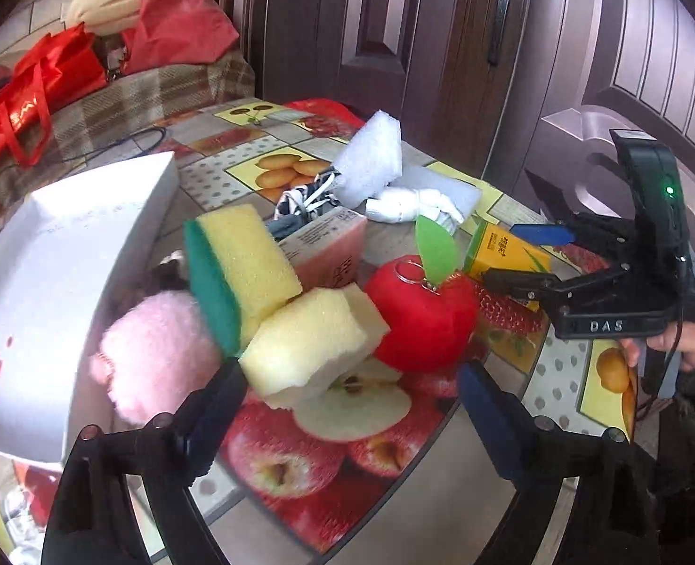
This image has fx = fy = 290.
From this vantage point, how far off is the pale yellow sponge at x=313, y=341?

about 10.5 centimetres

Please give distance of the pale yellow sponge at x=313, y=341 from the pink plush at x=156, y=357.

about 7.3 centimetres

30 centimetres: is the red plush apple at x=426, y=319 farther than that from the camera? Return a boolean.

false

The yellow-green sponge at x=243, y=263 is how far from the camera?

about 10.8 centimetres

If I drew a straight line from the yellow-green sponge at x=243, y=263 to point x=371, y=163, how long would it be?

about 13.2 centimetres

